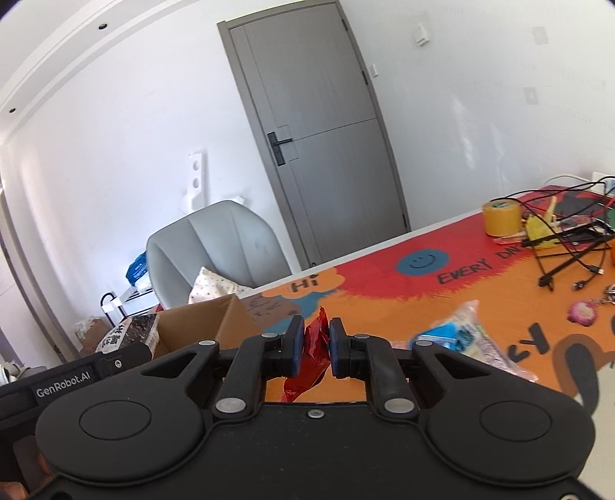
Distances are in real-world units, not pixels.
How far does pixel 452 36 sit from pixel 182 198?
1.817 m

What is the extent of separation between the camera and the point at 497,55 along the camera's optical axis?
598 millimetres

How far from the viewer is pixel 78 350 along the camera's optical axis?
6.318 feet

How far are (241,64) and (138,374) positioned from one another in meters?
2.008

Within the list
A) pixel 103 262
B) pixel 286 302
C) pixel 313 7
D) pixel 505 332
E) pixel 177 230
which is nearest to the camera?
pixel 505 332

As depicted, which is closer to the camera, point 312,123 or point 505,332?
point 505,332

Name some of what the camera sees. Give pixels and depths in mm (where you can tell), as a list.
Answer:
- blue-and-clear snack bag (466, 338)
- box (200, 327): 353 mm
- colourful table mat (423, 292): 389 mm
- cake packet (131, 332): 173 mm
- yellow tape roll (502, 216): 429 mm
- crumpled red foil wrapper (313, 354): 117 mm

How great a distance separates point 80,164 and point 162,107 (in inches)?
32.59

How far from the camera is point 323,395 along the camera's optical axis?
0.907ft

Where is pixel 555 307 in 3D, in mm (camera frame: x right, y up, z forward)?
(287, -65, 252)

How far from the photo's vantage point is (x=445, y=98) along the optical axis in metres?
1.004

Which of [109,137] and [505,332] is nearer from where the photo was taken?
[505,332]

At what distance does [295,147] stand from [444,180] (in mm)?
976

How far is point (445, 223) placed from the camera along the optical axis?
582 mm

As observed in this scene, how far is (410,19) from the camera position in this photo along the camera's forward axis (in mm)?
899

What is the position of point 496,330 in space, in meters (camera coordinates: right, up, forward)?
(0.203, -0.086, 0.272)

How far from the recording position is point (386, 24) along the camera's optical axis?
1.109 m

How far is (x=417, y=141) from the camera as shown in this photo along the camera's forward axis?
1.441m
